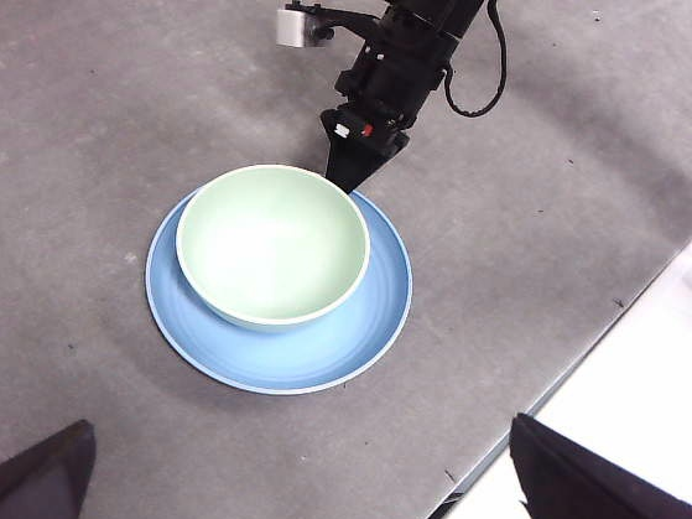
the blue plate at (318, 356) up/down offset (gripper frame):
down 0.112 m
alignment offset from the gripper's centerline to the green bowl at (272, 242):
left 0.027 m, down 0.045 m
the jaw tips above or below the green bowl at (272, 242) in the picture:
below
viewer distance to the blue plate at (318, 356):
0.409 m
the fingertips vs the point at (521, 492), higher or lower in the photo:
higher
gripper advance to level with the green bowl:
0.334 m
